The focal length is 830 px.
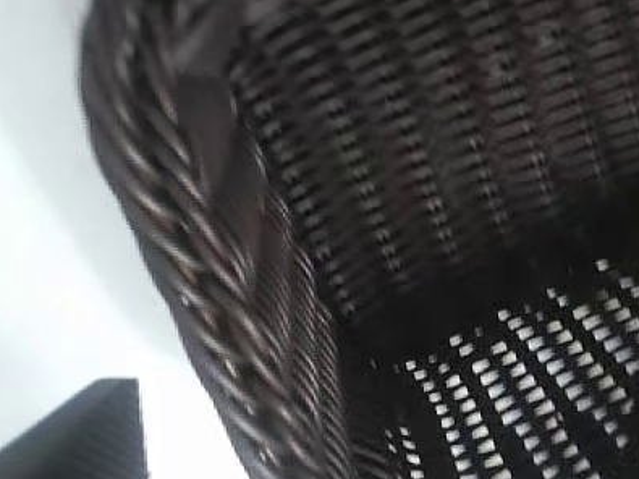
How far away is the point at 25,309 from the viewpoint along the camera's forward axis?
0.261 m

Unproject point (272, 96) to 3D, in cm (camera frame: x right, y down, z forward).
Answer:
(-1.4, -4.4, 25.9)

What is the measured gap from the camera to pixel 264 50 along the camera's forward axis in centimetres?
25.5

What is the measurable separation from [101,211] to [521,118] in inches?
5.50

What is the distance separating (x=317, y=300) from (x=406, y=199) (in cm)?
4.6

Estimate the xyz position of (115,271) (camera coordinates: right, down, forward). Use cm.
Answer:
(-6.2, 1.0, 26.3)

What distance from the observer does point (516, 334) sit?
11.55 inches

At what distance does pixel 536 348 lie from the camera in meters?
0.287

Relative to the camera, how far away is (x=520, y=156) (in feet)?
0.935

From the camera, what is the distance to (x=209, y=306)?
0.164 meters

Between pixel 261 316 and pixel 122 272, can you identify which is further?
pixel 122 272

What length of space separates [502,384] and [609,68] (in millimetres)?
115

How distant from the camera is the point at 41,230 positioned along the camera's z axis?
255 millimetres

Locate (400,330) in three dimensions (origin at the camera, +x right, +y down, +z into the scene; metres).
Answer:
(0.028, 0.032, 0.293)

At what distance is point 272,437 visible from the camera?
0.178 m

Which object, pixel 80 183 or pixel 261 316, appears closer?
pixel 261 316

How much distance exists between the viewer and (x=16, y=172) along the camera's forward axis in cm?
24.9

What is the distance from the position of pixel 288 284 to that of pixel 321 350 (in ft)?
0.084

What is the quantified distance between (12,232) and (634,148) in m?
0.209

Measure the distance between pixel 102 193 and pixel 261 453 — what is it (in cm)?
11.0
